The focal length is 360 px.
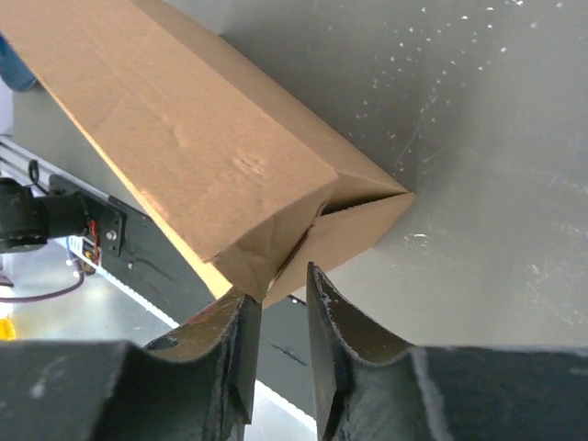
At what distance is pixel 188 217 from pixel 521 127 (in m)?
0.244

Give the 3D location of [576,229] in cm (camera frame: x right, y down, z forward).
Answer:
(19.0, 0.4, 23.9)

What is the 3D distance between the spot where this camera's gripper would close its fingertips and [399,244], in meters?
0.181

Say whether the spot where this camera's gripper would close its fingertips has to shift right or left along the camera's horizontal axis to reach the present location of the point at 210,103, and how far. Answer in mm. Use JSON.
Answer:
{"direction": "left", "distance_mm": 27}

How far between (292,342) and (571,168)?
0.929 ft

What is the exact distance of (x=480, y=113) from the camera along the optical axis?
0.847ft

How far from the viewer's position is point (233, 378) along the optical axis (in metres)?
0.078

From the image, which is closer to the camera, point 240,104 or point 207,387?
point 207,387

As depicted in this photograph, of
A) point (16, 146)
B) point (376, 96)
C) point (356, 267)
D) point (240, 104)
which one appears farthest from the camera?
point (16, 146)

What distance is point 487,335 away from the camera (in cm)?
27.8

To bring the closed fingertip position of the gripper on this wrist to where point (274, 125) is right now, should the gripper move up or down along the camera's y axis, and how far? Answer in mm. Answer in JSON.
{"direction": "up", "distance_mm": 55}

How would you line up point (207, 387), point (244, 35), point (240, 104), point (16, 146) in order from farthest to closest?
point (16, 146)
point (244, 35)
point (240, 104)
point (207, 387)

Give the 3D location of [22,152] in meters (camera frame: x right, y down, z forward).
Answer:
(-0.485, -0.128, 0.635)

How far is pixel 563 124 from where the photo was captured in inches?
9.22

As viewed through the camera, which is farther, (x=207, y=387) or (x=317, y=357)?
(x=317, y=357)

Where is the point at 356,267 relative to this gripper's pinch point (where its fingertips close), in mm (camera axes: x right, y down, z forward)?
(61, 20, 179)

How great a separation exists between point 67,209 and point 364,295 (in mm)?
430

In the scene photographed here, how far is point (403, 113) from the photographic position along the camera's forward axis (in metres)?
0.287

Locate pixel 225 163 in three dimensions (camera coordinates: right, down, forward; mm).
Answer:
(-22, -20, 118)

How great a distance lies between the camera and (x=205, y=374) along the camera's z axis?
5.3 centimetres

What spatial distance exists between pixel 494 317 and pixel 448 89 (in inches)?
6.94

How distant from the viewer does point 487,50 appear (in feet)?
0.820

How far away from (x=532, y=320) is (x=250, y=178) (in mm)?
252

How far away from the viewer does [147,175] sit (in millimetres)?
115

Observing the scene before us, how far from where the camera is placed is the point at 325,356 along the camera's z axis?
0.087 metres

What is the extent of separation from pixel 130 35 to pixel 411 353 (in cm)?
17.5

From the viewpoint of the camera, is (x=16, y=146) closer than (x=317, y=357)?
No
